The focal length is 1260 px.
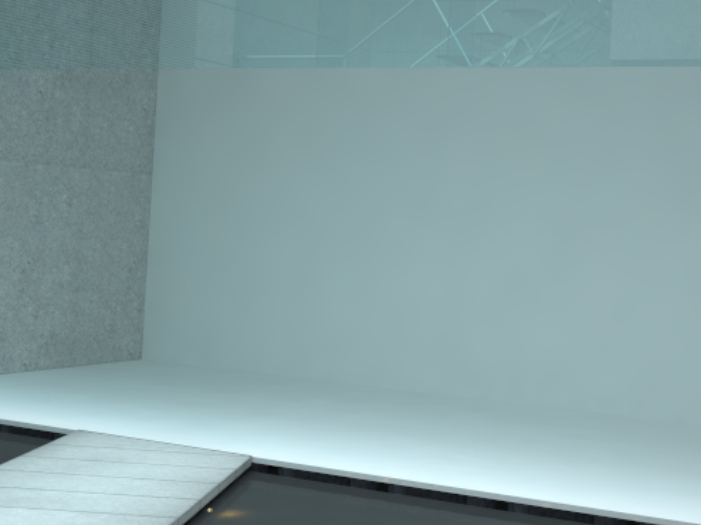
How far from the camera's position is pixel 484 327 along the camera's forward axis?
7.15m

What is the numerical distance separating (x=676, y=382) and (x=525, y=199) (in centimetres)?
132

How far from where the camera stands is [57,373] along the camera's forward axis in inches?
294

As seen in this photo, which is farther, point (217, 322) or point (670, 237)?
point (217, 322)

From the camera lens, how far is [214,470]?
4852mm

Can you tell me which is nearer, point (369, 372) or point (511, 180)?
point (511, 180)

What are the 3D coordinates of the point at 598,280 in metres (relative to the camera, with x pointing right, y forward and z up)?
(1.36, 6.81, -0.10)

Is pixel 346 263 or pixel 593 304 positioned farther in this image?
pixel 346 263

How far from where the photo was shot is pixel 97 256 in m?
7.94

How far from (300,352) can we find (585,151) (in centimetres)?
218

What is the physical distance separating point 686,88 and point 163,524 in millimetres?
3892

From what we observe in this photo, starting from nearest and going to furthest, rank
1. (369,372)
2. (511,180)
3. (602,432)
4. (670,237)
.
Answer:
(602,432) < (670,237) < (511,180) < (369,372)

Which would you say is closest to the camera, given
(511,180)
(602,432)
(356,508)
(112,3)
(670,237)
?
(356,508)

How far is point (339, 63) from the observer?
16.3 feet

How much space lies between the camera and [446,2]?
4736mm

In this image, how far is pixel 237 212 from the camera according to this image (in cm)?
800

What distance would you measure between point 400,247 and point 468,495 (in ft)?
9.54

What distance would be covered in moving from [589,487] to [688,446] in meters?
1.24

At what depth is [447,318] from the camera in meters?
7.27

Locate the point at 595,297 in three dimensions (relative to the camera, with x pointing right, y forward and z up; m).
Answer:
(1.34, 6.82, -0.19)

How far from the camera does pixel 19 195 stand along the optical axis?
7346 millimetres

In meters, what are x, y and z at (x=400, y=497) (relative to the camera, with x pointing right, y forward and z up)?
(0.19, 4.77, -0.88)

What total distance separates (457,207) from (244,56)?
7.73 ft
